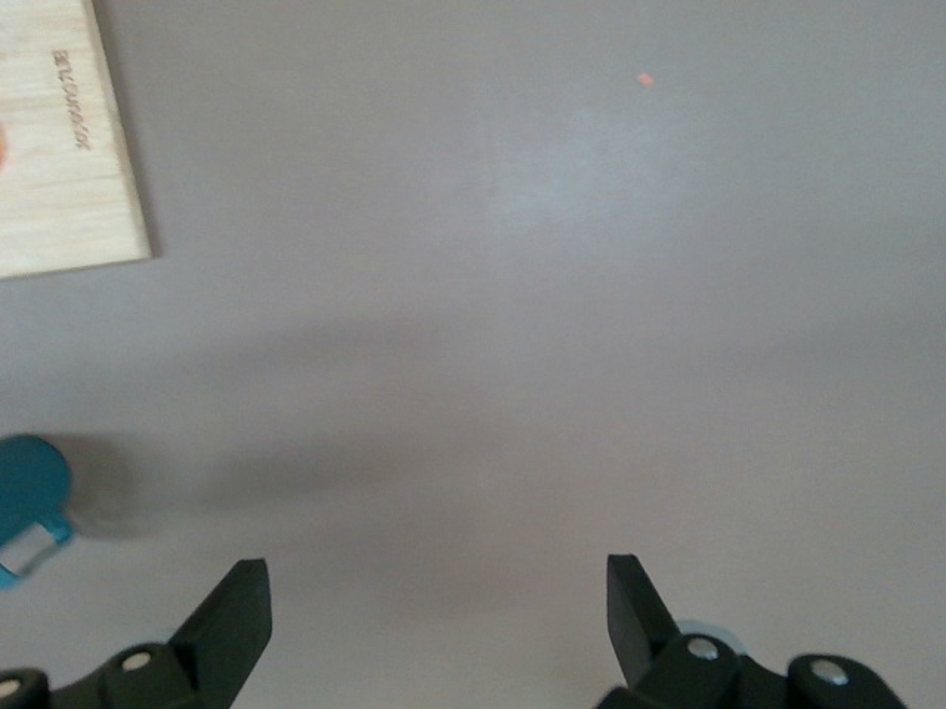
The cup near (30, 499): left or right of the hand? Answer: Left
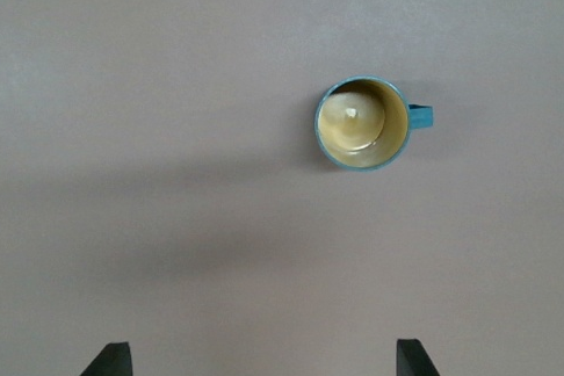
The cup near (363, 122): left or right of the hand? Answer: Right
